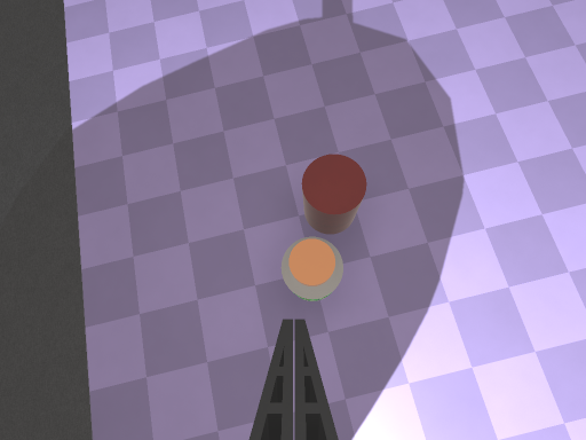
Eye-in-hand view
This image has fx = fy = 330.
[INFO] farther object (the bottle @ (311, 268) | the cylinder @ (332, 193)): cylinder
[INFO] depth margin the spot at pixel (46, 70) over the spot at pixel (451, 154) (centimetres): 123.3
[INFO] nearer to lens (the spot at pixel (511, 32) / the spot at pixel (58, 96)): spot at pixel (511, 32)
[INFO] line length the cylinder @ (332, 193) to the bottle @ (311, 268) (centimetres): 6.7
